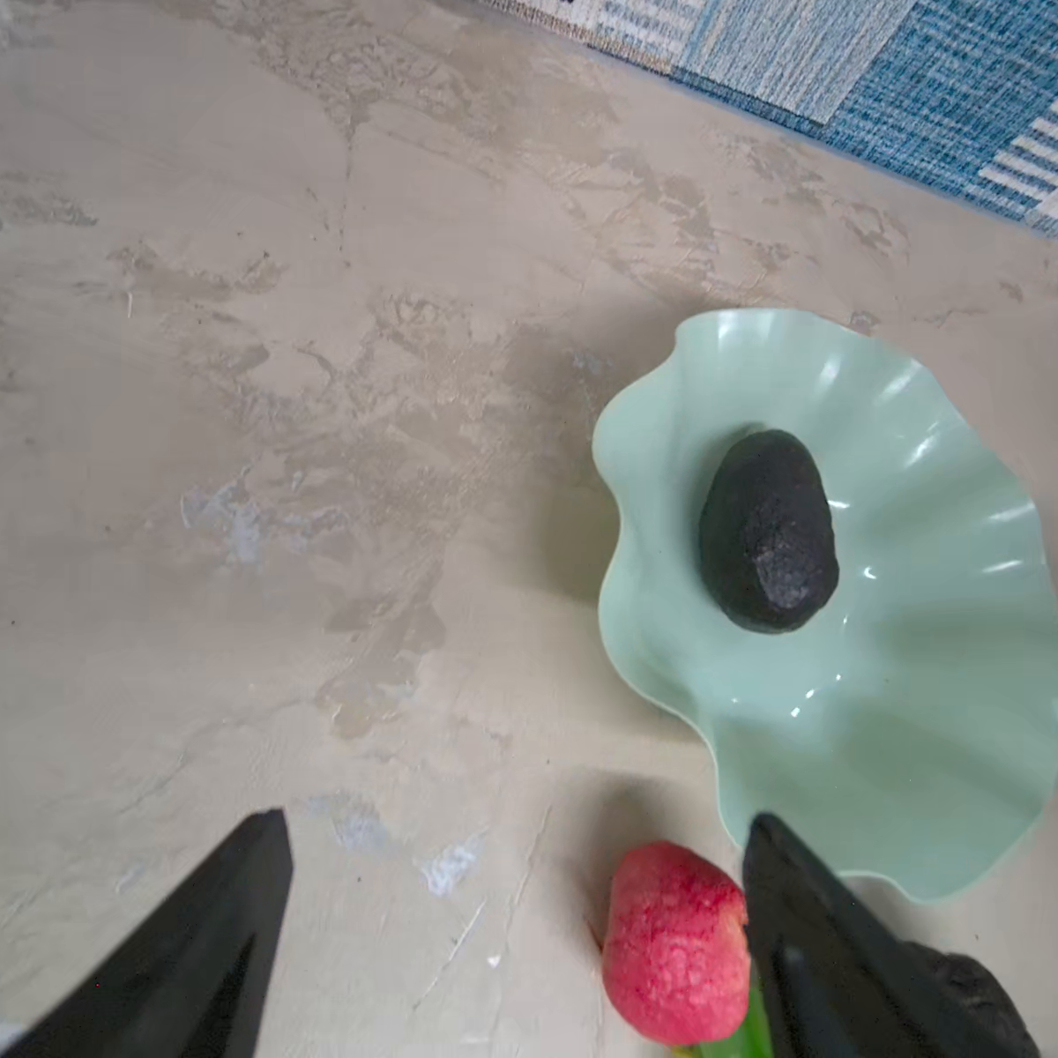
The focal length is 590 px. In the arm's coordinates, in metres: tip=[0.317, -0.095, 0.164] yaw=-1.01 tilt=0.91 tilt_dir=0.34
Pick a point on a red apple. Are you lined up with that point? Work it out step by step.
Red apple: at (676, 949)
Spot straight below the gripper: (402, 817)
Error right in the image ≈ 0.084 m
Error up in the image ≈ -0.036 m
Image right, in the arm's axes = (cos(yaw), sin(yaw)) = (cos(-1.01), sin(-1.01)) = (0.532, -0.847)
Image up, in the arm's axes = (-sin(yaw), cos(yaw)) = (0.847, 0.532)
Move = error right * image right + error up * image up = 0.084 * (0.532, -0.847) + (-0.036) * (0.847, 0.532) = (0.014, -0.090) m
New position = tip + move = (0.317, -0.095) + (0.014, -0.090) = (0.331, -0.185) m
Distance to move = sqrt(0.014^2 + (-0.090)^2) = 0.091 m
Lined up (within 0.02 m)? 0.091 >= 0.02, so no
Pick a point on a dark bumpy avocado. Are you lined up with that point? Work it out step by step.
Dark bumpy avocado: at (764, 531)
Spot straight below the gripper: (402, 817)
Error right in the image ≈ 0.141 m
Error up in the image ≈ 0.103 m
Image right, in the arm's axes = (cos(yaw), sin(yaw)) = (cos(-1.01), sin(-1.01)) = (0.532, -0.847)
Image up, in the arm's axes = (-sin(yaw), cos(yaw)) = (0.847, 0.532)
Move = error right * image right + error up * image up = 0.141 * (0.532, -0.847) + 0.103 * (0.847, 0.532) = (0.162, -0.065) m
New position = tip + move = (0.317, -0.095) + (0.162, -0.065) = (0.479, -0.160) m
Distance to move = sqrt(0.162^2 + (-0.065)^2) = 0.175 m
Lined up (within 0.02 m)? 0.175 >= 0.02, so no
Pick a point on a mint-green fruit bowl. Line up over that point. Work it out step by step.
Mint-green fruit bowl: at (888, 721)
Spot straight below the gripper: (402, 817)
Error right in the image ≈ 0.221 m
Error up in the image ≈ 0.034 m
Image right, in the arm's axes = (cos(yaw), sin(yaw)) = (cos(-1.01), sin(-1.01)) = (0.532, -0.847)
Image up, in the arm's axes = (-sin(yaw), cos(yaw)) = (0.847, 0.532)
Move = error right * image right + error up * image up = 0.221 * (0.532, -0.847) + 0.034 * (0.847, 0.532) = (0.146, -0.169) m
New position = tip + move = (0.317, -0.095) + (0.146, -0.169) = (0.463, -0.264) m
Distance to move = sqrt(0.146^2 + (-0.169)^2) = 0.223 m
Lined up to begin with (within 0.02 m)? 0.223 >= 0.02, so no
